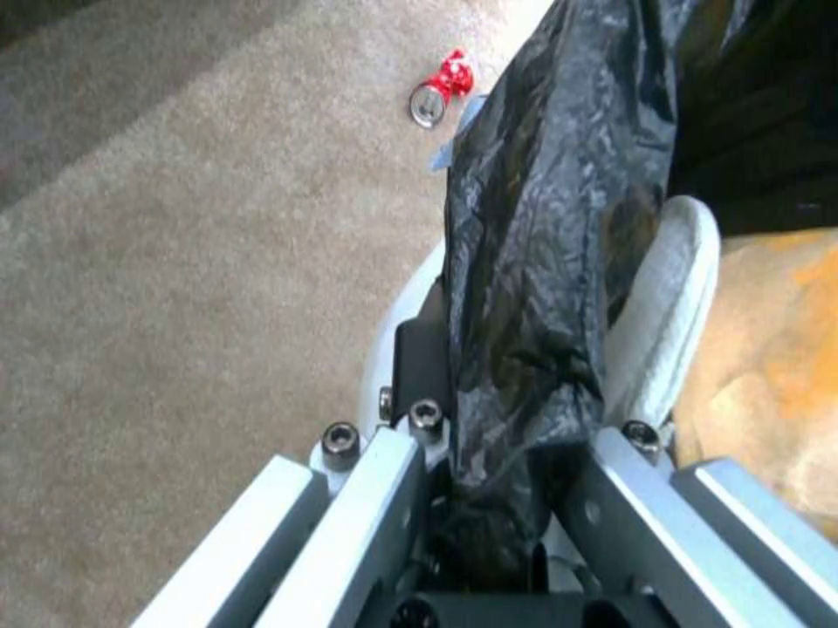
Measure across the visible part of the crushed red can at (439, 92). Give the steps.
True span ≈ 11.5 cm
Edge pixels: (414, 118), (468, 64)
Apparent span = √((468 − 414)² + (118 − 64)²) = 76 px
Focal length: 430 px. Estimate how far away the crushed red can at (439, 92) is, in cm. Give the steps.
Depth = focal length × true span / apparent span = 430 × 11.5 / 76 = 65.1 cm
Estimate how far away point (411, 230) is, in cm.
59.3
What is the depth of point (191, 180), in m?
0.488
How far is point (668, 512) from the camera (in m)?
0.072
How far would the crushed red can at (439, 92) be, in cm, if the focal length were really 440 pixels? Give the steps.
Depth = focal length × true span / apparent span = 440 × 11.5 / 76 = 66.6 cm
